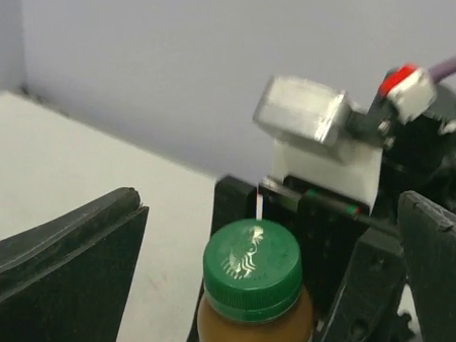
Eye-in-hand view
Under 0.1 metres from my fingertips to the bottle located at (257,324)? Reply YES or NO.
YES
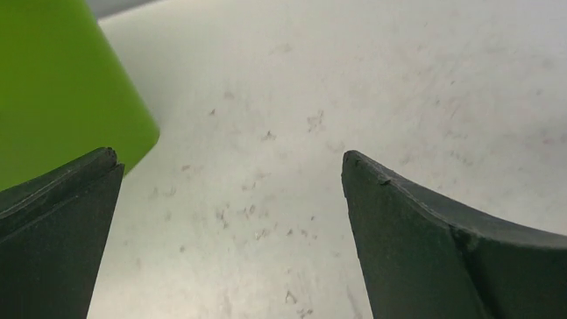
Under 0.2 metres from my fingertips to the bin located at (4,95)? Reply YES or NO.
NO
